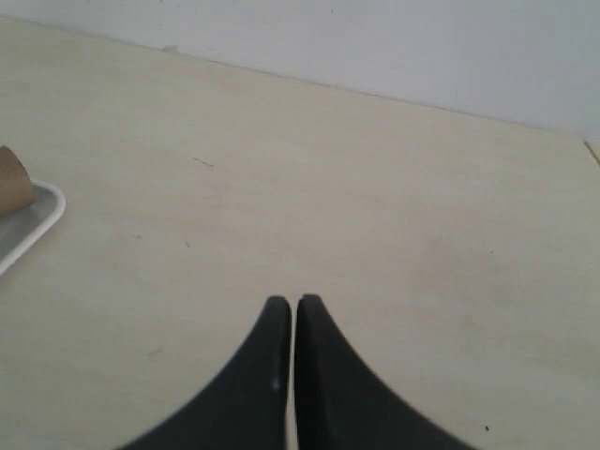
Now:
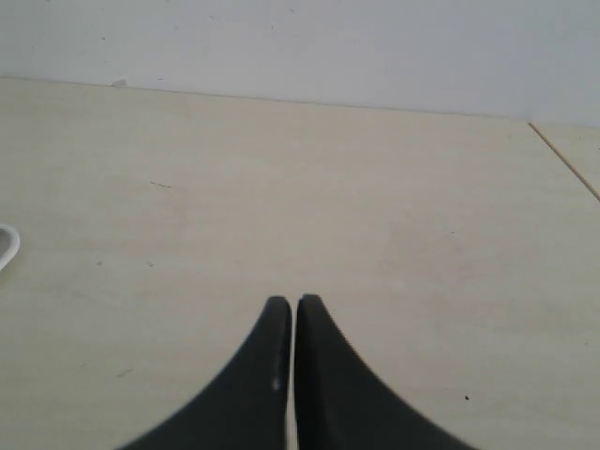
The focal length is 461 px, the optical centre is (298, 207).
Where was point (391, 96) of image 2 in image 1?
[444, 95]
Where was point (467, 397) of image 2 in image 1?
[487, 428]
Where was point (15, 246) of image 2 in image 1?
[61, 208]
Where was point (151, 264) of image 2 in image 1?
[187, 245]
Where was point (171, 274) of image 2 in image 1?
[205, 257]
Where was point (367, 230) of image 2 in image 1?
[404, 237]
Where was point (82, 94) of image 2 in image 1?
[134, 55]
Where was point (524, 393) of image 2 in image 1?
[545, 432]
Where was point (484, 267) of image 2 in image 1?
[519, 293]
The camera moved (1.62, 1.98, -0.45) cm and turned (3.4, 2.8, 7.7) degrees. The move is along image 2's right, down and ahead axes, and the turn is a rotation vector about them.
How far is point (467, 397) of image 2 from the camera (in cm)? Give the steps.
Same point in image 1: (487, 428)
Lens distortion: small
Without the rotation = (487, 428) rotated by (-3.4, -2.8, -7.7) degrees = (496, 431)
Disparity in y = 431 − 397 = 34 px
Pixels from centre = 431 − 207 = 224 px
Depth = (focal length × move down − pixels from centre × move ahead) / disparity = (461 × 1.98 − 224 × (-0.45)) / 34 = (912.78 − (-100.8)) / 34 = 1013.58 / 34 = 29.8 cm
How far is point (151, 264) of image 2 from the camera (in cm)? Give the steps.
Same point in image 1: (187, 245)
Lens distortion: small
Without the rotation = (187, 245) rotated by (-3.4, -2.8, -7.7) degrees = (170, 290)
Disparity in y = 290 − 264 = 26 px
Pixels from centre = 290 − 207 = 83 px
Depth = (focal length × move down − pixels from centre × move ahead) / disparity = (461 × 1.98 − 83 × (-0.45)) / 26 = (912.78 − (-37.35)) / 26 = 950.13 / 26 = 36.5 cm
